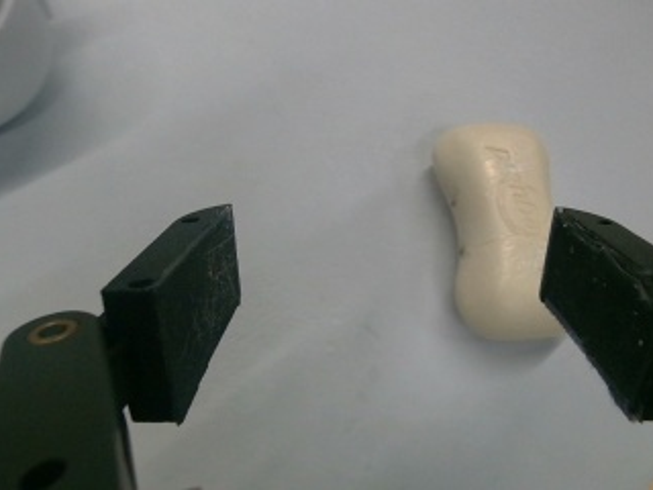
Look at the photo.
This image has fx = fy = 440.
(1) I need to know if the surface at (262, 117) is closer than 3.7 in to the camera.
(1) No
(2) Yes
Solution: 1
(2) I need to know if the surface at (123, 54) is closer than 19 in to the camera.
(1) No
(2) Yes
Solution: 2
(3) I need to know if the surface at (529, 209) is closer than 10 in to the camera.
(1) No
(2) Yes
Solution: 2
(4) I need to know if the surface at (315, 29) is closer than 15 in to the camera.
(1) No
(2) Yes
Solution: 2
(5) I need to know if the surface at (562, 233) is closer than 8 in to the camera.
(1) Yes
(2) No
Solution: 1
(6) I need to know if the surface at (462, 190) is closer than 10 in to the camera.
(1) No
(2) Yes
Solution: 2
